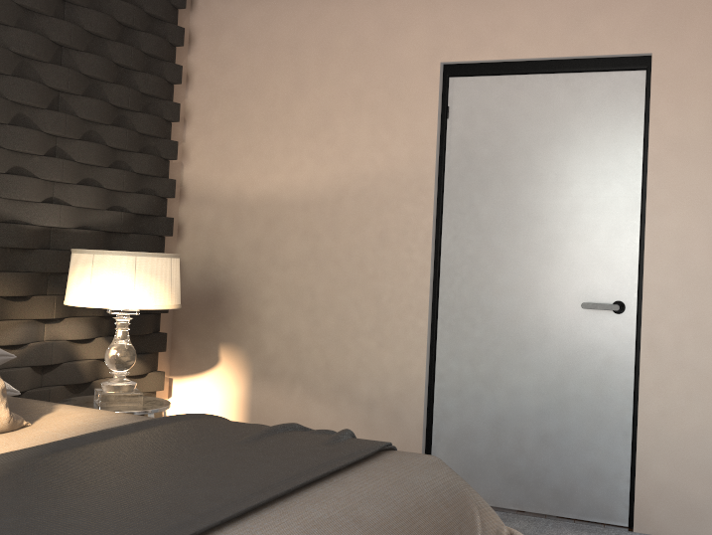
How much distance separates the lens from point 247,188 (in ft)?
15.2

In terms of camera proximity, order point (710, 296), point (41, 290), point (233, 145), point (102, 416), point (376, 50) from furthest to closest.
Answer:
1. point (233, 145)
2. point (376, 50)
3. point (41, 290)
4. point (710, 296)
5. point (102, 416)

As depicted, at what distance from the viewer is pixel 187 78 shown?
15.8 ft

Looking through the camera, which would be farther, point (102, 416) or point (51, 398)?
point (51, 398)

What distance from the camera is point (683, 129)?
367cm

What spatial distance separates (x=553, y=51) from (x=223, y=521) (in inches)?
116

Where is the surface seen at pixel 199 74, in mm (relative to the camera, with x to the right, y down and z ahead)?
(-845, -1048, 4783)

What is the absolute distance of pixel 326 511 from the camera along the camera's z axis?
6.07ft

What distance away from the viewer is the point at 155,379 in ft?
15.1

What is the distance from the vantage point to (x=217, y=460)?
6.72 feet

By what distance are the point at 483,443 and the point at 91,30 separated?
8.57 ft

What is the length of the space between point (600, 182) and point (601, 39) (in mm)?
645

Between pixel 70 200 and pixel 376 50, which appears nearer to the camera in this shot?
pixel 70 200

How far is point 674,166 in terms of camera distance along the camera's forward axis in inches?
145

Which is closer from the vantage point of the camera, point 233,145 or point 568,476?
point 568,476

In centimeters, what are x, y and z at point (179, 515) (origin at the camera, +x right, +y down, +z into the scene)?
(-32, 45, 164)

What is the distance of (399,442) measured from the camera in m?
4.23

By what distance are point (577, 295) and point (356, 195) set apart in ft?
3.93

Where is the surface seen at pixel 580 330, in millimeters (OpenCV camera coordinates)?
(1019, 287, 3910)

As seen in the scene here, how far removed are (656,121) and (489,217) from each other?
0.88m

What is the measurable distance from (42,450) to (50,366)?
6.65 ft

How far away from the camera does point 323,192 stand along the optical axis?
4.44 metres

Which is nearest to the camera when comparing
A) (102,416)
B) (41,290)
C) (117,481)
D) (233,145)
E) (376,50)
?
(117,481)
